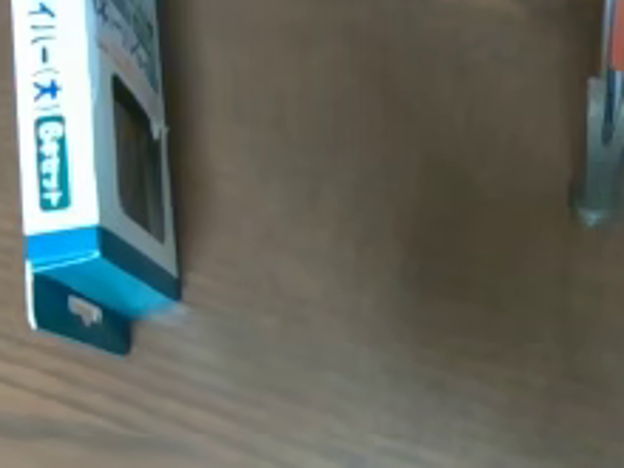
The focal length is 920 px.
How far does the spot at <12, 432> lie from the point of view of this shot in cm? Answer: The spot at <12, 432> sits about 32.8 cm away.
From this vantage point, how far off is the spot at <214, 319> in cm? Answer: About 32.7 cm.
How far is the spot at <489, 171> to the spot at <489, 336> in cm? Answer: Straight line: 5.9 cm.
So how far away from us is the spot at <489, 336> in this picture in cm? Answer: Depth: 31.0 cm.
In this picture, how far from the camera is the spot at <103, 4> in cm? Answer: Estimated at 29.5 cm.
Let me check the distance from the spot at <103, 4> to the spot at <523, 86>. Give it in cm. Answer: Looks like 14.4 cm.
